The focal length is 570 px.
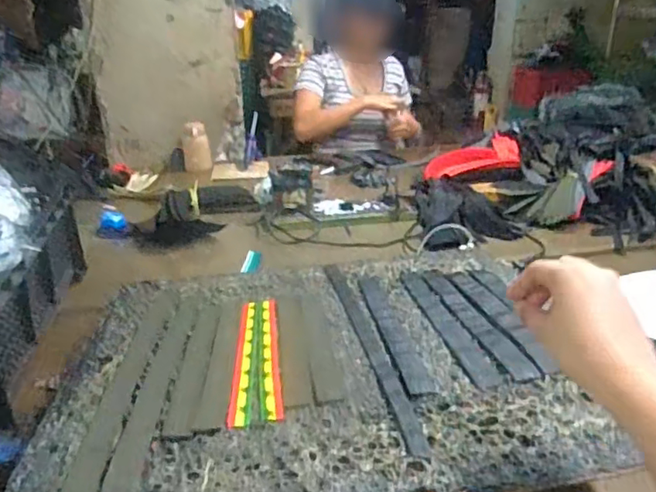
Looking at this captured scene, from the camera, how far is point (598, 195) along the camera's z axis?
1264 millimetres

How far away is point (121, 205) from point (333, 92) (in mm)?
823

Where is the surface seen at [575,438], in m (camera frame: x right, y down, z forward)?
(0.198, 0.154, 0.458)

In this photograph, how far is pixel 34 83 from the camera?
221.7 cm

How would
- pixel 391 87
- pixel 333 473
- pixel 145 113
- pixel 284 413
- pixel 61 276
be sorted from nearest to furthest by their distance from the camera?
pixel 333 473 < pixel 284 413 < pixel 61 276 < pixel 145 113 < pixel 391 87

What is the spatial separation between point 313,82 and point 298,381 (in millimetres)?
1628

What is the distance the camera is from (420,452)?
45.6 cm

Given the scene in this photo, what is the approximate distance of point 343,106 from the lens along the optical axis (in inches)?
75.33

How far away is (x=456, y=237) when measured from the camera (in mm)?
1174

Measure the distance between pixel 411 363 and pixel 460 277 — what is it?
0.787 feet

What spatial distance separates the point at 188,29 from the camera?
1.741 meters

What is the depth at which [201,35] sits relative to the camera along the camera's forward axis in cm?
174.8

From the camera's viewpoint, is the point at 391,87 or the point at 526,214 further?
the point at 391,87

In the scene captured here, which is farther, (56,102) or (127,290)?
(56,102)

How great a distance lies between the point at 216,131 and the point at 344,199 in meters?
0.709

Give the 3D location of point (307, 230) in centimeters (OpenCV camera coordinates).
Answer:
(-4.6, -3.4, 128.3)

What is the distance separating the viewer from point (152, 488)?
0.447 m

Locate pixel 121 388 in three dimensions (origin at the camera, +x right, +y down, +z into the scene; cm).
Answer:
(-21.2, 14.6, 58.8)

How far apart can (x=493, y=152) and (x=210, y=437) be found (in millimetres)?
1362

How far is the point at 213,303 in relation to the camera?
2.598 ft

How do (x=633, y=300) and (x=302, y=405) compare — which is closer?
(x=302, y=405)

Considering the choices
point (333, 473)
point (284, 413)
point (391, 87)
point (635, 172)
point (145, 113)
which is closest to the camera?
point (333, 473)

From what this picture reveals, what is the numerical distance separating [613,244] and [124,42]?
1470 millimetres
